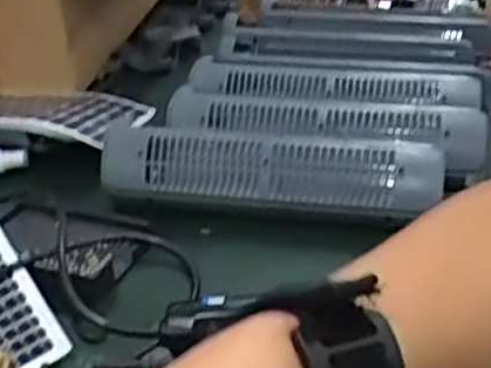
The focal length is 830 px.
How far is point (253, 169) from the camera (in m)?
0.720
